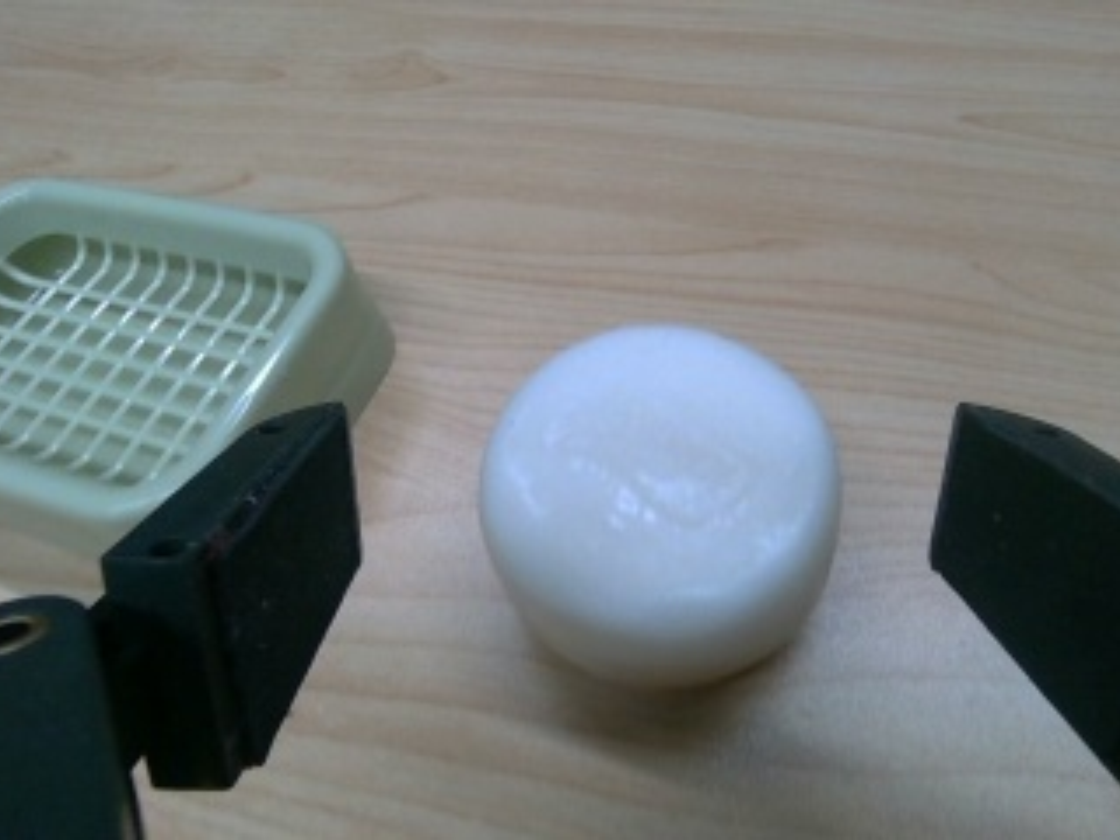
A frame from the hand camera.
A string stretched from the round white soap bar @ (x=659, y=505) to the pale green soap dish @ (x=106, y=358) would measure 6.0in.
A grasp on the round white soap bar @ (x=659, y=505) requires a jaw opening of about 2.4in.
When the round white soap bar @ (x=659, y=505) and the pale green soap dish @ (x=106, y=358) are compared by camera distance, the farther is the pale green soap dish.
